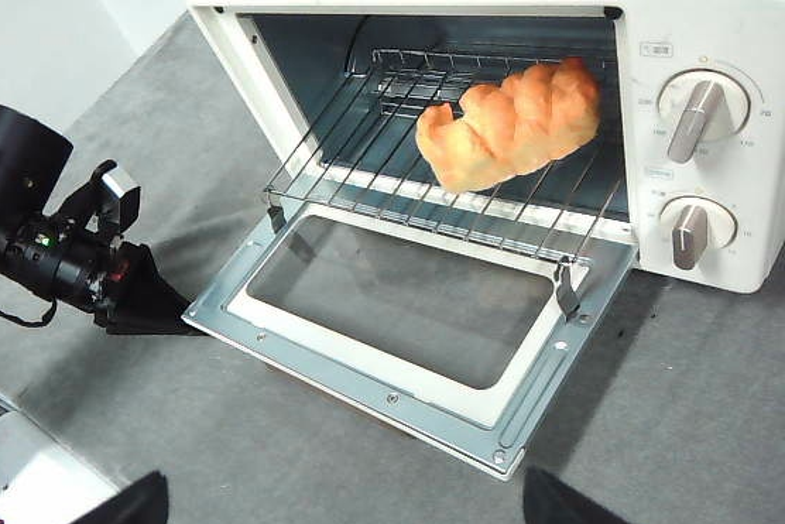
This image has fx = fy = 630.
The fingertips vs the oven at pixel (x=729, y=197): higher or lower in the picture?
In the picture, the fingertips appear lower than the oven at pixel (x=729, y=197).

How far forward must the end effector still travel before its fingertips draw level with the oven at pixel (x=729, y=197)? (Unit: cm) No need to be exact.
Still 21 cm.

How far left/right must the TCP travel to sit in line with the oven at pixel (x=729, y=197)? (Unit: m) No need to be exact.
Looks like 0.18 m to the right.

